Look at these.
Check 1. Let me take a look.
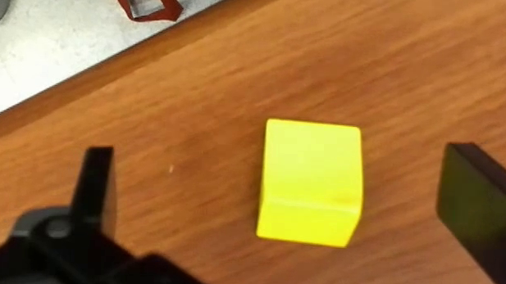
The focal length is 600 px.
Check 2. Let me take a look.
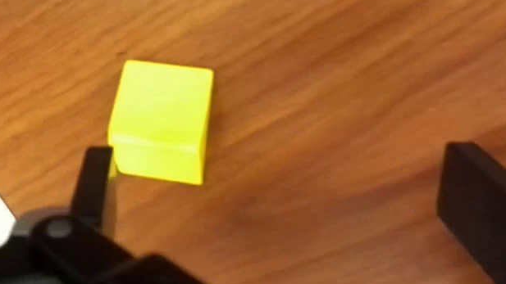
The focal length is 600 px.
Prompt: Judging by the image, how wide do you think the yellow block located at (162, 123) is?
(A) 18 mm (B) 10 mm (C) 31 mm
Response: (C)

